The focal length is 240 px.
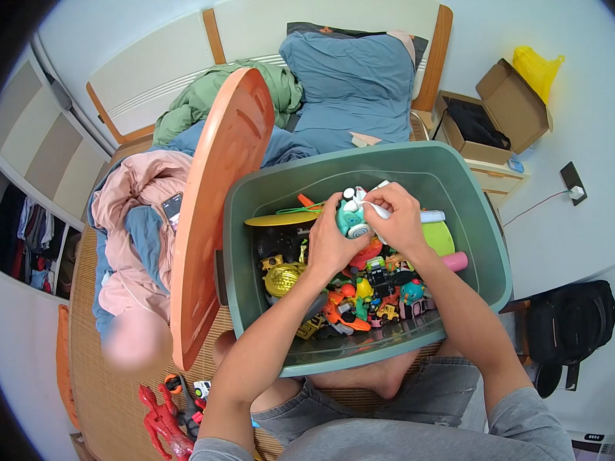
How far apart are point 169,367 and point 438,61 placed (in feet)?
4.674

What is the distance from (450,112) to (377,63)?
340mm

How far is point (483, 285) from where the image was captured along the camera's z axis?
381 mm

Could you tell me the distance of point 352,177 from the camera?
1.761 feet

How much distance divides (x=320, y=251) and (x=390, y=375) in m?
0.392

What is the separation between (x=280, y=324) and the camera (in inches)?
12.13

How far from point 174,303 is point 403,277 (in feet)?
1.386

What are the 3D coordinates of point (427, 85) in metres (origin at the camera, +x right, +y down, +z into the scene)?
(0.437, -0.559, 0.689)

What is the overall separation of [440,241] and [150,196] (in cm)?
78.2

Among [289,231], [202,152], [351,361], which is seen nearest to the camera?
[202,152]

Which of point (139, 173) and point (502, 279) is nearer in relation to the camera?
point (502, 279)

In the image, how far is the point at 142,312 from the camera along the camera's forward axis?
55.7 cm

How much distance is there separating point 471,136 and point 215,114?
31.27 inches

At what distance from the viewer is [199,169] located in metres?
0.241

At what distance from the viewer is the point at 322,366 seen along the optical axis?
12.60 inches

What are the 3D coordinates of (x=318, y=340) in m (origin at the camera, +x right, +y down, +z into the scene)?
(0.024, 0.271, 0.541)

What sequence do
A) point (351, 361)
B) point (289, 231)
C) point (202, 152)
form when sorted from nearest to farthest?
point (202, 152)
point (351, 361)
point (289, 231)

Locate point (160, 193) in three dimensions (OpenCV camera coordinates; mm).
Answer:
(-421, -108, 576)

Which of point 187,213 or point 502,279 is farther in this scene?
point 502,279

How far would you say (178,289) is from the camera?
26.7 centimetres

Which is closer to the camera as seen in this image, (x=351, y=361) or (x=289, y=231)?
(x=351, y=361)

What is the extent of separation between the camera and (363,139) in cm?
65.7

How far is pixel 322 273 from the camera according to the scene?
0.335m
